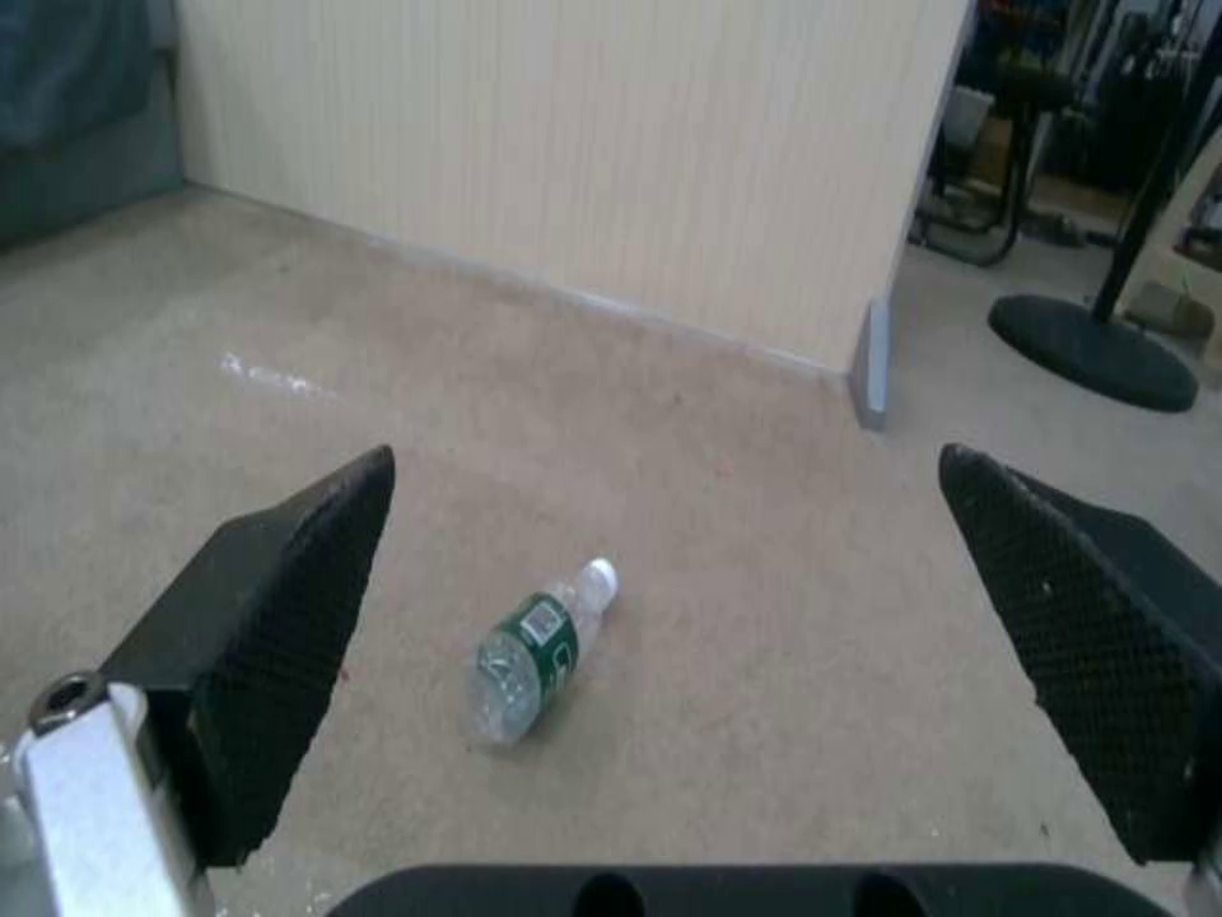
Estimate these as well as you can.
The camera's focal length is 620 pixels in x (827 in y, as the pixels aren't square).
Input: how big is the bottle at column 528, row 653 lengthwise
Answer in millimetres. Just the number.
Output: 169
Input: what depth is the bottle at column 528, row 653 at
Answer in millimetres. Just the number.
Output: 429
